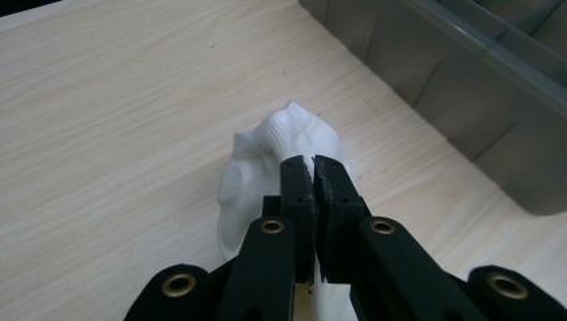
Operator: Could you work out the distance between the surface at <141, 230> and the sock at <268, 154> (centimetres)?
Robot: 10.5 centimeters
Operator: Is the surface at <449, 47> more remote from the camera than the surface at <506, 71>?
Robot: yep
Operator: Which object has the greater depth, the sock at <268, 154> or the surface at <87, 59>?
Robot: the surface at <87, 59>
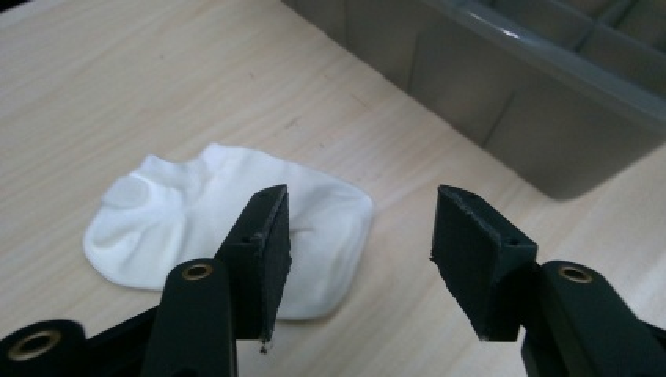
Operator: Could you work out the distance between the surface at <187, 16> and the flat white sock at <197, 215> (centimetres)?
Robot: 18.3 centimeters
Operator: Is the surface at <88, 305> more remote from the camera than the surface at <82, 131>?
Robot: nope
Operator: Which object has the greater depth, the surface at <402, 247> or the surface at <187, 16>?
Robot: the surface at <187, 16>
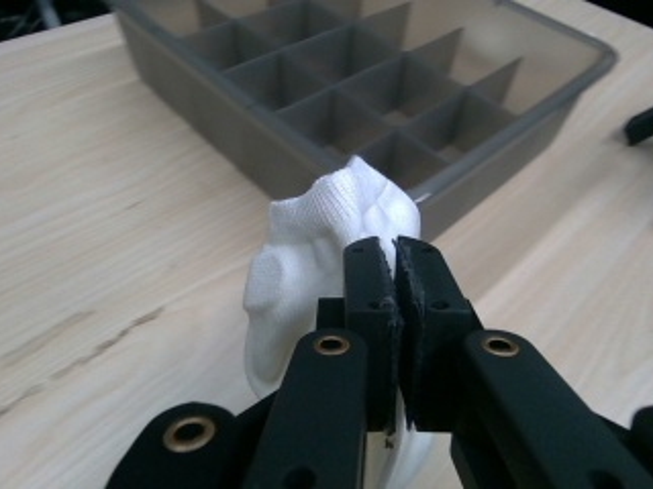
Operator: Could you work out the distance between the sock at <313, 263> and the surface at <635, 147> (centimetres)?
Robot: 35.1 centimeters
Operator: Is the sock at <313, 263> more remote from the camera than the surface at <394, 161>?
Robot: nope
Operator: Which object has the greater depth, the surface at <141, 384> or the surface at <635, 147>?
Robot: the surface at <635, 147>
